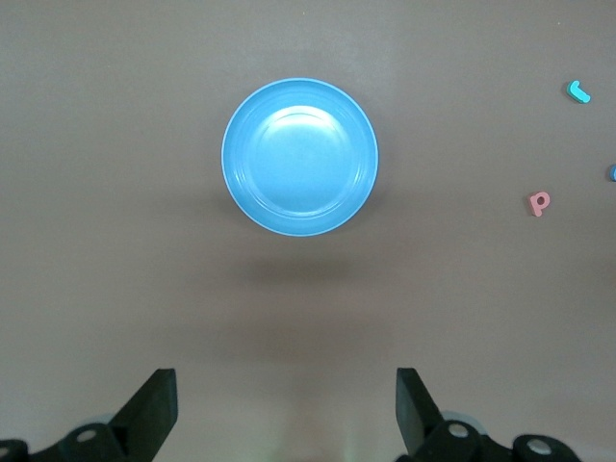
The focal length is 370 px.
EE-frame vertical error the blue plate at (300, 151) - 6 inches up
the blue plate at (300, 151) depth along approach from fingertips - 13 inches
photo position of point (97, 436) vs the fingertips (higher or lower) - lower
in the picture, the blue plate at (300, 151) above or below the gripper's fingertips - above
